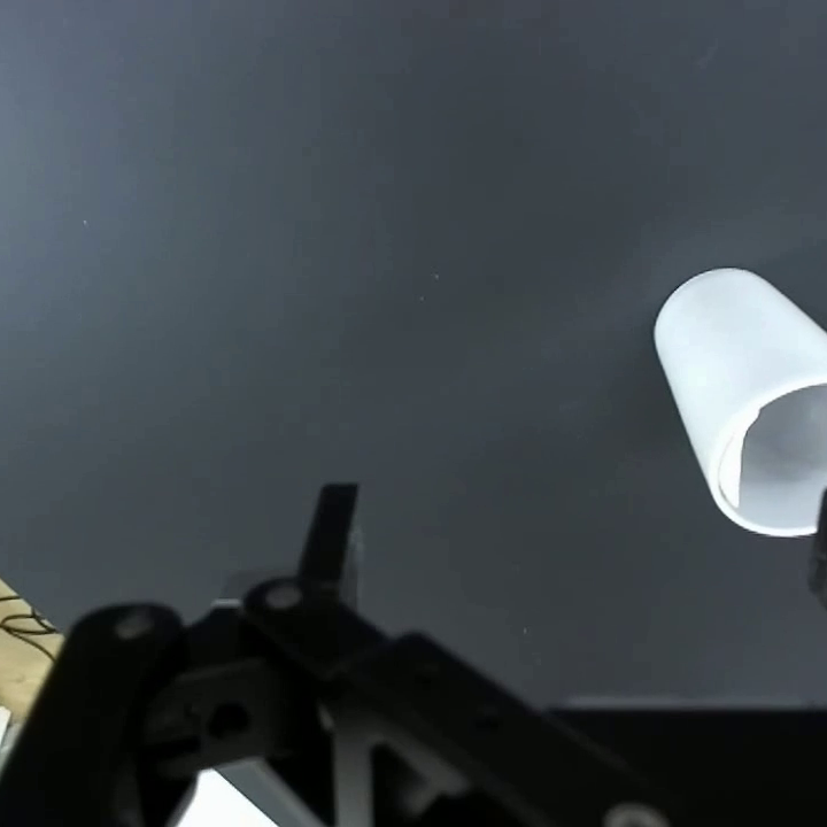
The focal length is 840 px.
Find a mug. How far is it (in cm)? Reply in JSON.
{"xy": [805, 411], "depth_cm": 43.8}
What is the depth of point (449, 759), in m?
0.080
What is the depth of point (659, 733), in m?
0.092
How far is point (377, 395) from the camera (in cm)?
48.9
